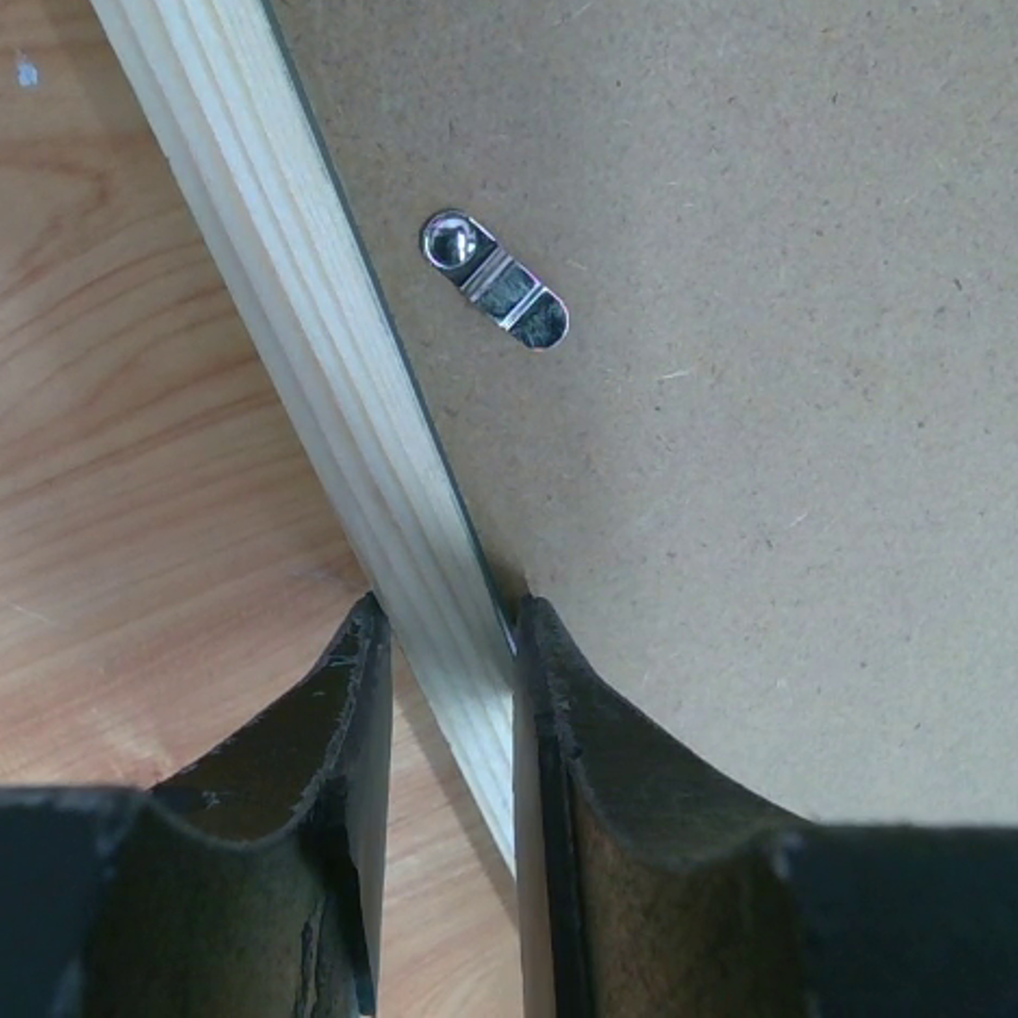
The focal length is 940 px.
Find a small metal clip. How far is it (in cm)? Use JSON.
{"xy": [463, 252], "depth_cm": 12.5}
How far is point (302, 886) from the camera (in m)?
0.060
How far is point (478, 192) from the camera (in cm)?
12.1
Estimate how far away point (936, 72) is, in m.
0.125
